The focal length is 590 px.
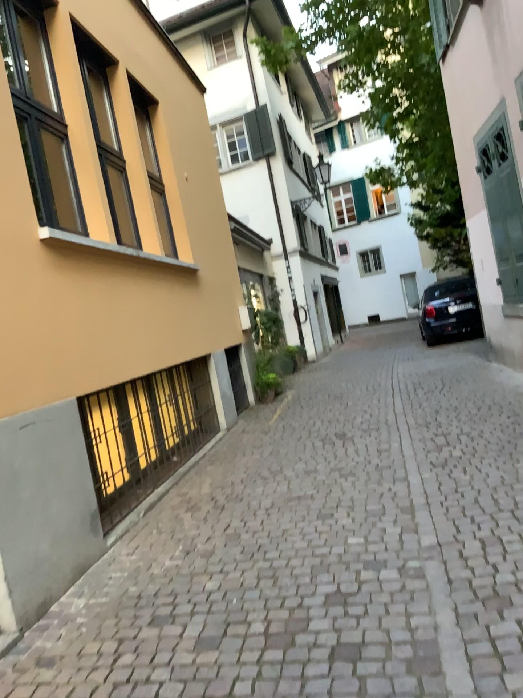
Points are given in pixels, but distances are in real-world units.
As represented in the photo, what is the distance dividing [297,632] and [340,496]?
5.12 feet

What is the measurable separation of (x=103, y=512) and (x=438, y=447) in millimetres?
2548

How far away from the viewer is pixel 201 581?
2977mm

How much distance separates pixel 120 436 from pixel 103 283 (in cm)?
117

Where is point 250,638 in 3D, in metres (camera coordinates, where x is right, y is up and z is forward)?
(-0.04, -1.21, 2.39)

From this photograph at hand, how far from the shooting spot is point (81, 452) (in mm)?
3666

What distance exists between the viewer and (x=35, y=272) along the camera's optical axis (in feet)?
11.5

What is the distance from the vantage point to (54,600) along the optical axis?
10.1 ft

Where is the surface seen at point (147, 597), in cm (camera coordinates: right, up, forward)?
(-56, -127, 291)

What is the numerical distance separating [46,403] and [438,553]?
2.26 meters

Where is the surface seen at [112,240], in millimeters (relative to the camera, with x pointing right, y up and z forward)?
(-1199, 818, 4723)

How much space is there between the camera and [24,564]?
9.55 ft

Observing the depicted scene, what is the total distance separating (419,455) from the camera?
4.46 metres

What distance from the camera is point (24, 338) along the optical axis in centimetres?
326

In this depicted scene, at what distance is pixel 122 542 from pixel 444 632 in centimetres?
216

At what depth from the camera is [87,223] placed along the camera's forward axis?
177 inches

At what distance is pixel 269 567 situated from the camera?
3.00 meters

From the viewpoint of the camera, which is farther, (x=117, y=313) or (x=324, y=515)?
(x=117, y=313)

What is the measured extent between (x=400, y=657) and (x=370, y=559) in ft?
2.60
